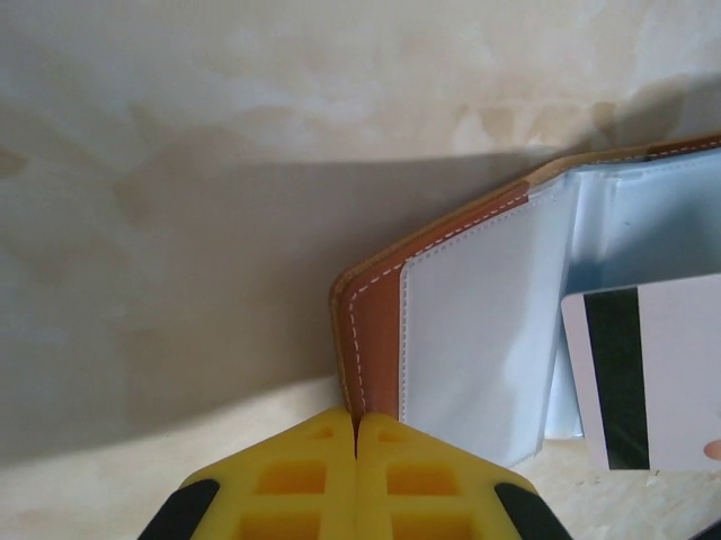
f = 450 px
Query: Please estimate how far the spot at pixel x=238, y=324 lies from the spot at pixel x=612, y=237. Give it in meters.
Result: 0.10 meters.
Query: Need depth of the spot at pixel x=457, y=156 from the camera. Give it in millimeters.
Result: 99 millimeters.
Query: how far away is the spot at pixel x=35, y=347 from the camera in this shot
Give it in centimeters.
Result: 7 centimeters.
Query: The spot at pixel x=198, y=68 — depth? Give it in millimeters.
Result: 69 millimeters.
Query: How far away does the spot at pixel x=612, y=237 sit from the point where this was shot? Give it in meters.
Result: 0.12 meters.
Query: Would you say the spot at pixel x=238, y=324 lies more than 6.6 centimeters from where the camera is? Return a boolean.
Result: True
